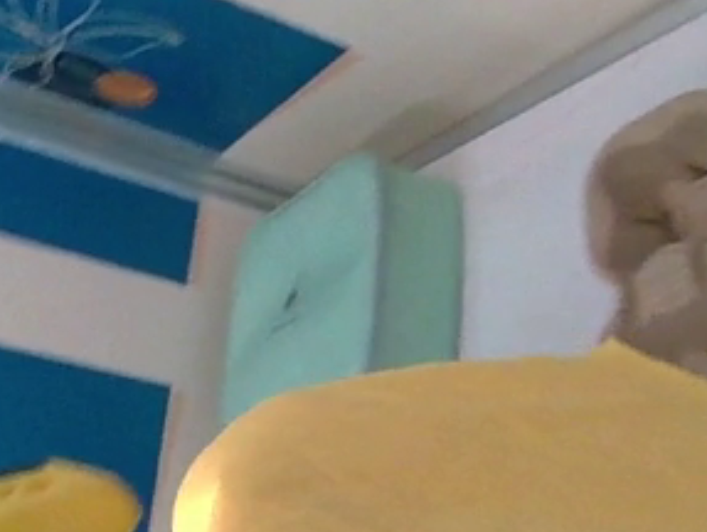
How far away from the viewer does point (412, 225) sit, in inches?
32.4 in from the camera.
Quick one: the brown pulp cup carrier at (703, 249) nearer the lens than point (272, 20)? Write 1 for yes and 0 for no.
1
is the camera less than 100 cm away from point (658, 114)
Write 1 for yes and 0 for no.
1
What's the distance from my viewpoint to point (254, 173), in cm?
It's 106.7 cm away.
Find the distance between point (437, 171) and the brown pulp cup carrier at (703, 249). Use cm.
It comes to 39.9 cm.
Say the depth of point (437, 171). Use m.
I'd estimate 0.915 m.
